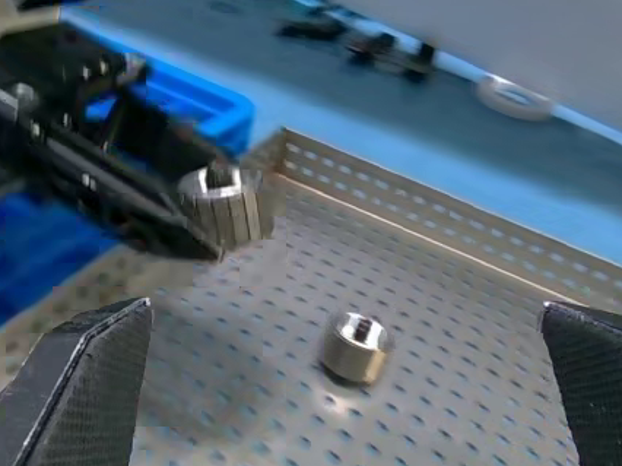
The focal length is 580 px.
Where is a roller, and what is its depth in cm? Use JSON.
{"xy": [355, 346], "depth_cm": 29.7}
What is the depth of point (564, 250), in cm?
40.3
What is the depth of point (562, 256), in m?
0.404
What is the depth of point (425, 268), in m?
0.402
